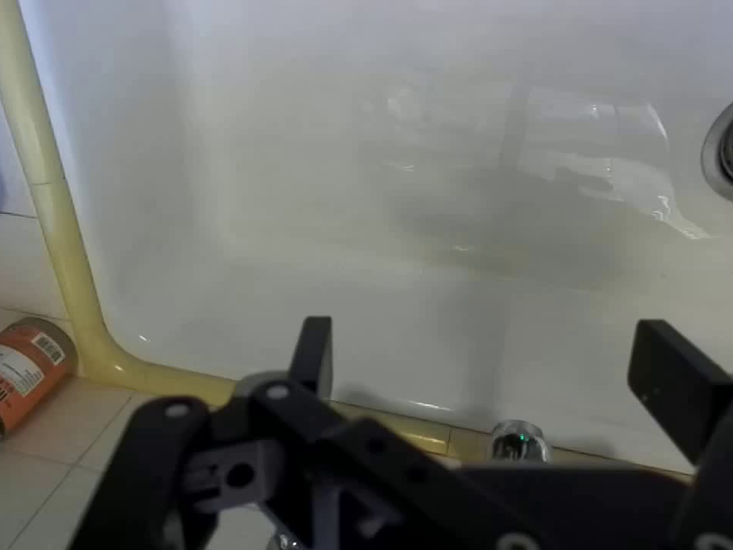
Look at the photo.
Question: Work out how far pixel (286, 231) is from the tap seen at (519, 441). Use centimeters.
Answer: ~45.4 cm

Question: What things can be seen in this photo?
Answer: A white basin, a drain, a chrome fitting, an orange container, tiles and black gripper parts

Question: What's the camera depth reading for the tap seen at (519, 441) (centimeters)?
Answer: ~22.9 cm

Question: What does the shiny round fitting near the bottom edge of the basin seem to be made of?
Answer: It seems to be made of chrome-plated metal.

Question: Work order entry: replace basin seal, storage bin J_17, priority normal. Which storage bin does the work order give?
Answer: The work order gives storage bin J_17.

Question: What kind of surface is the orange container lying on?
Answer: Pale square tiles

